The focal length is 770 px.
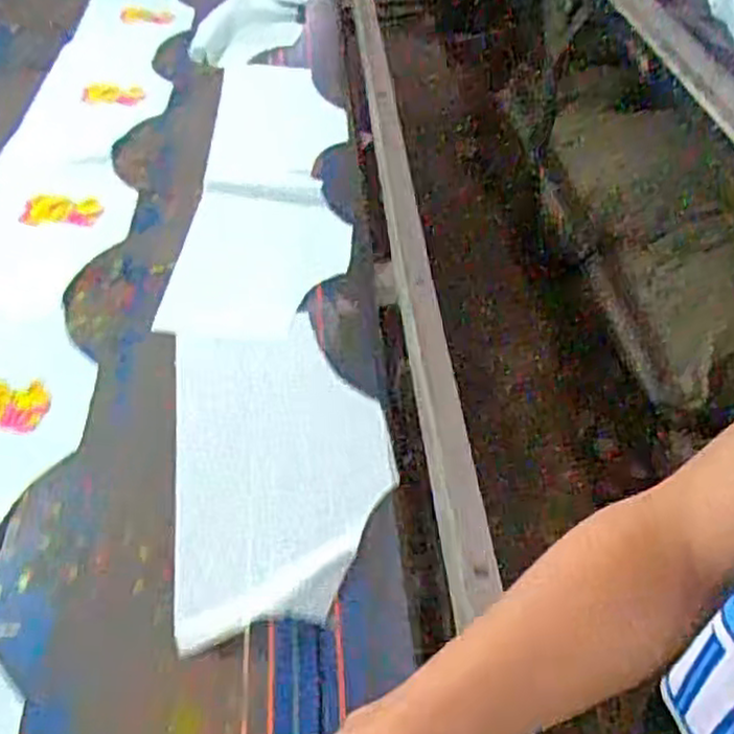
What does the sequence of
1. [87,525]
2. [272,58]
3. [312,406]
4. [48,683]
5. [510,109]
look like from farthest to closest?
[510,109] → [272,58] → [312,406] → [87,525] → [48,683]

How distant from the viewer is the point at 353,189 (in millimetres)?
1029

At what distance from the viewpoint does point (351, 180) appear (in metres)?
1.021

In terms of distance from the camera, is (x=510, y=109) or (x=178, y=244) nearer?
(x=178, y=244)

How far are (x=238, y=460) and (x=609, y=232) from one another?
30.45 inches

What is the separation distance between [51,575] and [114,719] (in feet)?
0.376

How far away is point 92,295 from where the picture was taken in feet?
2.450

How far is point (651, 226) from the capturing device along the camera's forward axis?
1155 mm

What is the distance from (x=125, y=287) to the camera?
781mm

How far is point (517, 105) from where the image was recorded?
187.8 cm

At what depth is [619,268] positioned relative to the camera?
1.217 m

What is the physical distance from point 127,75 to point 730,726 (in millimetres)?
1065

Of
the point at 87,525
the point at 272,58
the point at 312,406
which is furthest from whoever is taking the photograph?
the point at 272,58

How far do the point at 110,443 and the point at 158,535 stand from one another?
0.318ft

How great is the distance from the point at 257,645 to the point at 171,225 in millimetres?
515

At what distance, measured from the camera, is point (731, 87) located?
1.134 metres

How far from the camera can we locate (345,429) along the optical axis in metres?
0.667

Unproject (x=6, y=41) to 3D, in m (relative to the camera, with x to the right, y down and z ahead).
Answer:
(-0.516, -0.467, 1.103)

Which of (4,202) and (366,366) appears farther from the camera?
(4,202)

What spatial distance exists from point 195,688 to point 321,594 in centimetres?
10.4

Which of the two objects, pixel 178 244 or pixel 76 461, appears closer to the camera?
pixel 76 461

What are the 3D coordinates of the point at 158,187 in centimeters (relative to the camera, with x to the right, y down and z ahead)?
(-24.3, -20.9, 89.8)

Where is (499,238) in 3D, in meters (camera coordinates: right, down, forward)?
(0.219, -0.212, 1.274)
